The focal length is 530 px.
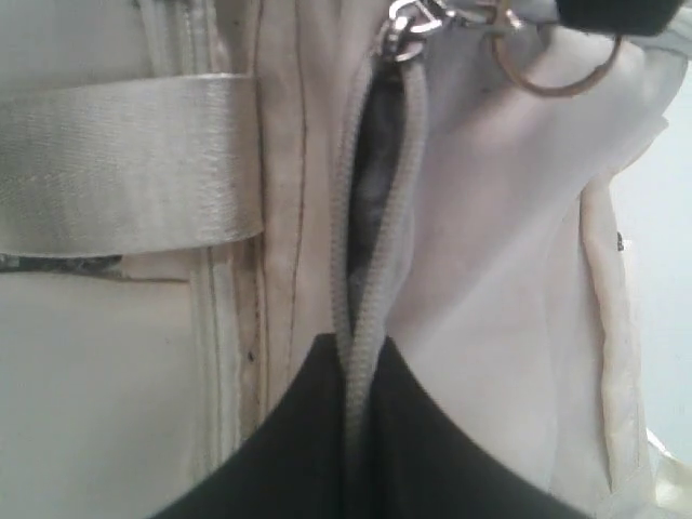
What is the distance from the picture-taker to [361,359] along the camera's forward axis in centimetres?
9.7

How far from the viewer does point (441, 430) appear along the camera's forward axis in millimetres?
80

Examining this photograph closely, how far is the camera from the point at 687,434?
53.8 centimetres

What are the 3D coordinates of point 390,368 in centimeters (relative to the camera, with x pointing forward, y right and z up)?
(9.9, 0.8, -2.4)

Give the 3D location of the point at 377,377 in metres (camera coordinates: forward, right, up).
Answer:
(0.096, 0.006, -0.025)

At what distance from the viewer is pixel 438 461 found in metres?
0.071

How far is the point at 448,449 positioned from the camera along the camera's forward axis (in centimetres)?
7.4

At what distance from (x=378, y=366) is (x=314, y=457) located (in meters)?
0.030

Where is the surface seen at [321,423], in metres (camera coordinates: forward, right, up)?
(0.082, -0.004, -0.029)

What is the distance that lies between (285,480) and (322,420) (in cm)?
1.7

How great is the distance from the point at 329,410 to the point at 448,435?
1.9 cm

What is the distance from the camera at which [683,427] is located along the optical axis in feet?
1.758

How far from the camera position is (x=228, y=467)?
71 millimetres

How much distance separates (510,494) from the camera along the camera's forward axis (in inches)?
2.44

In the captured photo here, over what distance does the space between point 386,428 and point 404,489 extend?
1.7cm

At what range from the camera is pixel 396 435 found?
0.078m
